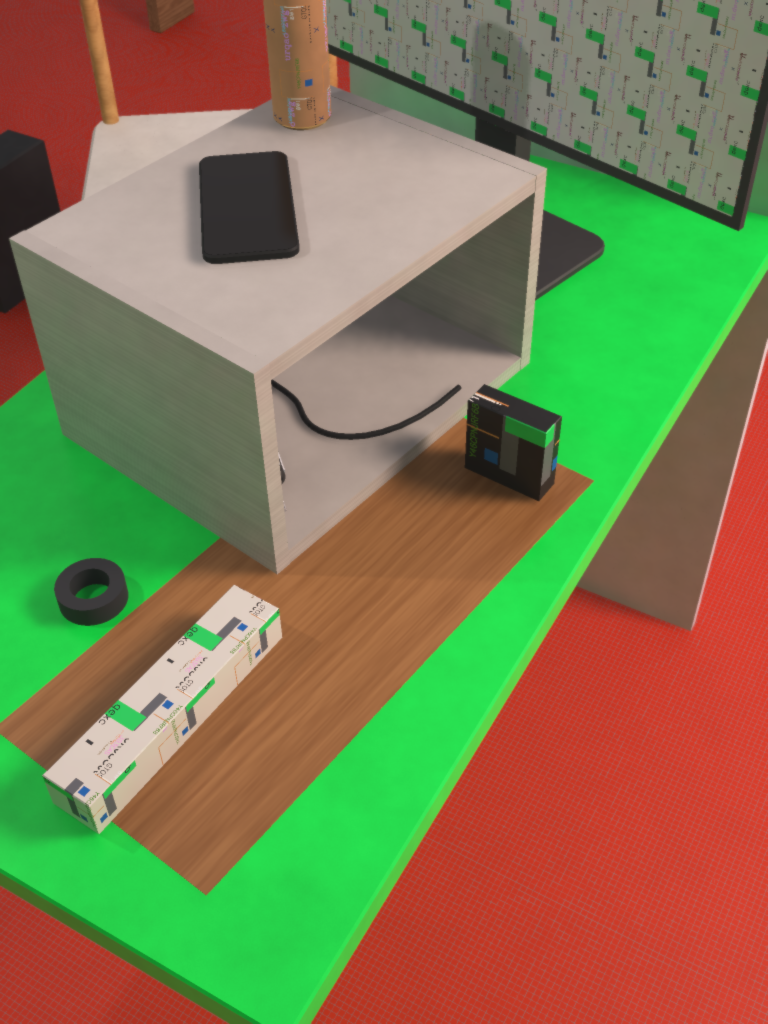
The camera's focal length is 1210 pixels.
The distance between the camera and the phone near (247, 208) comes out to 980 mm.
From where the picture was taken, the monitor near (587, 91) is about 1119 mm away.
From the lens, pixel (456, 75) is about 1226 mm away.
